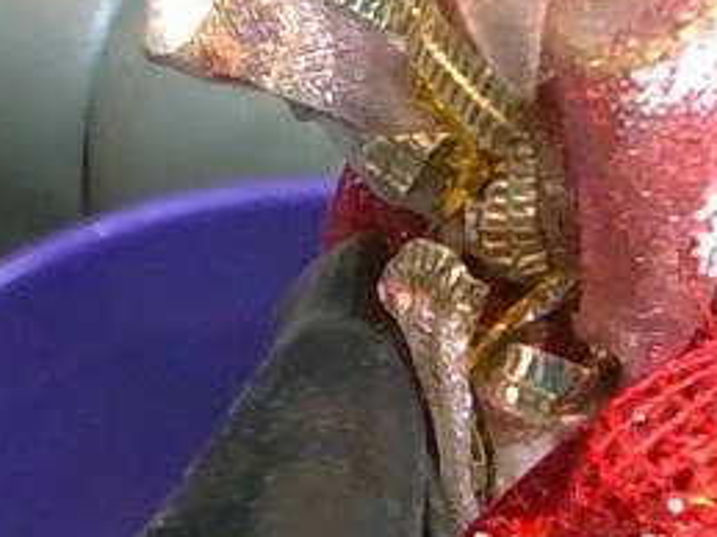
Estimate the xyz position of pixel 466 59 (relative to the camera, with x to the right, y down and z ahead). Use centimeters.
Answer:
(0.7, -1.3, 7.1)

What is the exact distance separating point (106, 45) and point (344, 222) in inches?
19.37

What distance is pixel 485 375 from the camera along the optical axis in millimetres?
71

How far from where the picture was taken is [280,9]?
75 millimetres

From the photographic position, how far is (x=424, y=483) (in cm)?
6.6

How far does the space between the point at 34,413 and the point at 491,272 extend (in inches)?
10.22

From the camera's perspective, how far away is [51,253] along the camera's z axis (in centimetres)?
28.6

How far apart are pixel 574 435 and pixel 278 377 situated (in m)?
0.019

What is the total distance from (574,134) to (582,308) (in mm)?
11

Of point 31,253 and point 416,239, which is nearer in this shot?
point 416,239

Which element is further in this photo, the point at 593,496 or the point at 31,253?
the point at 31,253

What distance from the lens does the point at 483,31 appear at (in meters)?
0.069

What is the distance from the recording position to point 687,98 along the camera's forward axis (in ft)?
0.202

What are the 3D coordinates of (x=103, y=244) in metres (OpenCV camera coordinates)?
(-0.064, -0.006, 0.290)

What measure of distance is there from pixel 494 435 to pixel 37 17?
21.02 inches

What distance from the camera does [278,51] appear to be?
0.076 metres

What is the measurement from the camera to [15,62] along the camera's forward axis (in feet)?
1.856

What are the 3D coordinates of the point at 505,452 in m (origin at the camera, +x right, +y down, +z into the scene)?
(0.009, 0.012, 0.071)

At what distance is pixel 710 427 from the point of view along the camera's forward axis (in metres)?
0.064

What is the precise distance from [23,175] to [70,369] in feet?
1.037
